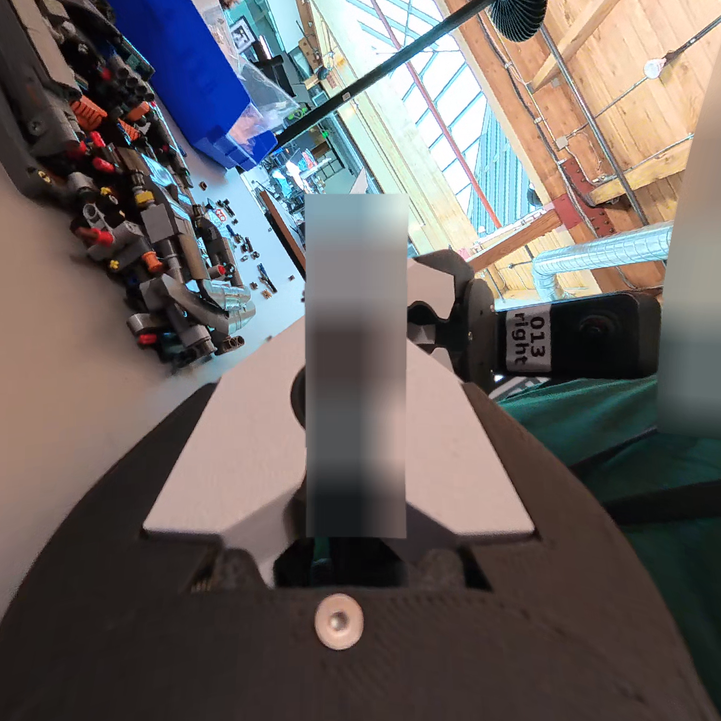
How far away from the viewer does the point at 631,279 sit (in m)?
4.222

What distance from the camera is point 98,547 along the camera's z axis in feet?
0.197

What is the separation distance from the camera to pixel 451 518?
0.219 feet

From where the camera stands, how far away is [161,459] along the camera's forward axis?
0.074 metres

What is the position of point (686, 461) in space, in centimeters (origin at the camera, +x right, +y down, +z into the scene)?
(20.3, 6.3, 26.0)

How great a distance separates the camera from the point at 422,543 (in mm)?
69

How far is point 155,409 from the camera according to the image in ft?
0.576

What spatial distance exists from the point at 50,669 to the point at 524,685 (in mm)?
56

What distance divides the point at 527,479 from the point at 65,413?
14.3 centimetres

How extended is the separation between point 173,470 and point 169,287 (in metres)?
0.126

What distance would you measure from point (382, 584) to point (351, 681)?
4.59 inches

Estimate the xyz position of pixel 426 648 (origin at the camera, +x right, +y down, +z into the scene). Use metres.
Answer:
(0.008, 0.034, 0.048)

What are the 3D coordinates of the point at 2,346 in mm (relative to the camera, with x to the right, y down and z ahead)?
(-116, -4, 121)

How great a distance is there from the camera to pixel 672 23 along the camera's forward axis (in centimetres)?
268.6

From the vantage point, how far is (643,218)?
326.9 cm

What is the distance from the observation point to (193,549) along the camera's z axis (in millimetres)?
61

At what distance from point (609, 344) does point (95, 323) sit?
245mm
